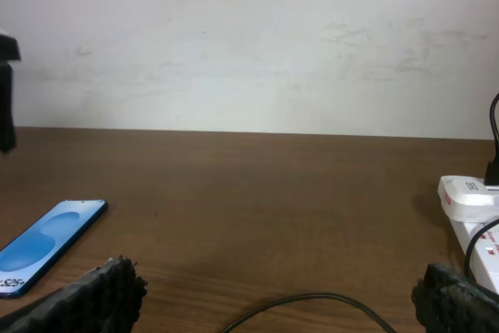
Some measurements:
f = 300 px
Is the phone rightward of where the gripper currently is? Answer yes or no. no
What is the forward (approach-axis) distance from the jaw tips to the phone? Tell me briefly. 18.7 centimeters or so.
